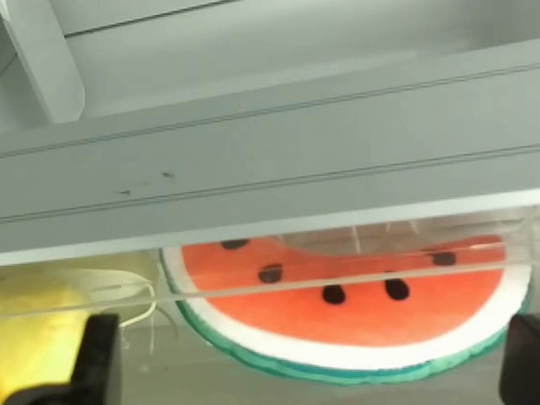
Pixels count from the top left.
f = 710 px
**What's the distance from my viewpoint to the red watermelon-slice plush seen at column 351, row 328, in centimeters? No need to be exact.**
Approx. 25 cm.

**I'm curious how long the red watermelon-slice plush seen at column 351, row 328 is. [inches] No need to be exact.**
Approx. 5 in.

